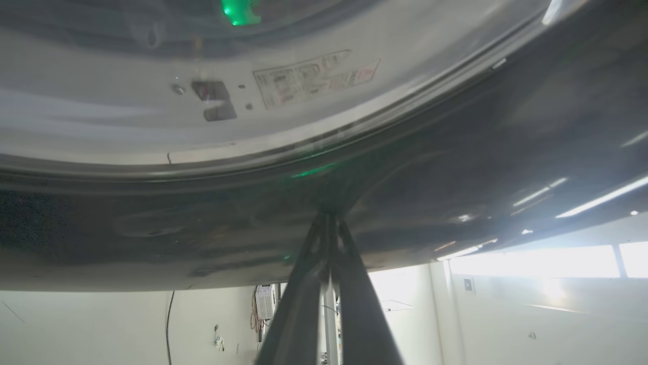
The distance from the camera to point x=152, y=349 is 76.6 centimeters.
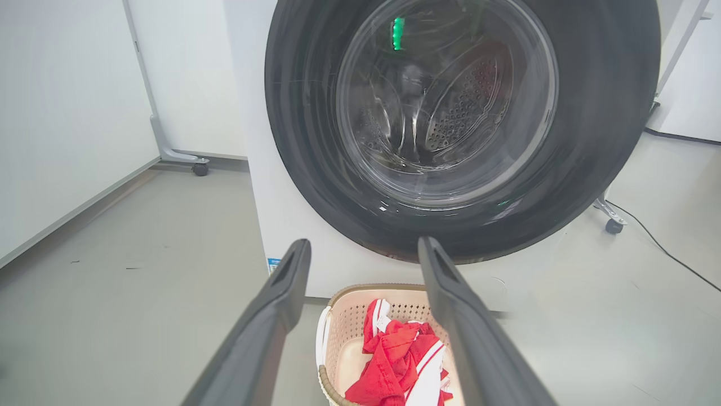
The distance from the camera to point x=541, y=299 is 69.8 centimeters.
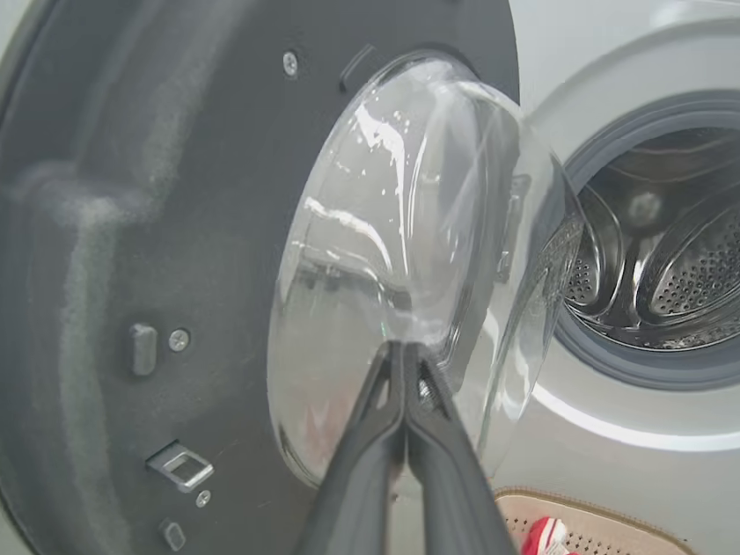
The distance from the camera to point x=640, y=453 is 48.8 centimeters.
